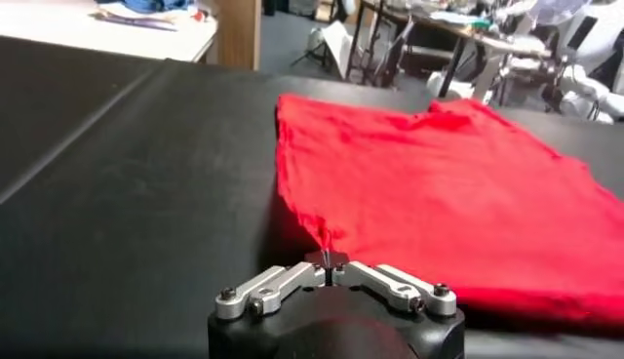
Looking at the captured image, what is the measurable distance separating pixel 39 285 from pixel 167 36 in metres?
0.72

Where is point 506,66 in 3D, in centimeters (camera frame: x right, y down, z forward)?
(120.5, -70.5, 197.1)

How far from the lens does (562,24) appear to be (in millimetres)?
1806

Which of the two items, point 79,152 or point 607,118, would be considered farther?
point 607,118

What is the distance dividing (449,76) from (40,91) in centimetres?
247.1

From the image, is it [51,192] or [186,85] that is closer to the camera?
[51,192]

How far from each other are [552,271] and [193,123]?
458mm

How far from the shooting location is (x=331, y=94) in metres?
0.62

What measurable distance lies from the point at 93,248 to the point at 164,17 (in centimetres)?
74.9

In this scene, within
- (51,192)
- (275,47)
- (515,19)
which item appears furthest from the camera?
(275,47)

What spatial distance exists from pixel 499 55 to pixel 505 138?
51.51 inches

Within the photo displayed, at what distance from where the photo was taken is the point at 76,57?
57.3 centimetres

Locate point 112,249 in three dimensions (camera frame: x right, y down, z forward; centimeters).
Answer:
(-16.3, 5.6, 25.9)

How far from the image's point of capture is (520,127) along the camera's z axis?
2.120ft

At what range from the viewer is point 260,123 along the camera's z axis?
1.577 feet

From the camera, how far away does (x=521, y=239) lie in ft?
1.14

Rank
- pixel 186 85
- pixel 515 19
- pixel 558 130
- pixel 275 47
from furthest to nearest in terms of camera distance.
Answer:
pixel 275 47 → pixel 515 19 → pixel 558 130 → pixel 186 85

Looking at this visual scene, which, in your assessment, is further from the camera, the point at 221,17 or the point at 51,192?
the point at 221,17

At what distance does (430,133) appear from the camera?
54.7cm

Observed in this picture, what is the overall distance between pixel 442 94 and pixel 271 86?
219.4 cm

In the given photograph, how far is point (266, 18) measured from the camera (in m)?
4.99

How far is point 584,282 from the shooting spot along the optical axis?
0.31 metres

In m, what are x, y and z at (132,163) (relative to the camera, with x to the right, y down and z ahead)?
(-0.201, -0.019, 0.354)
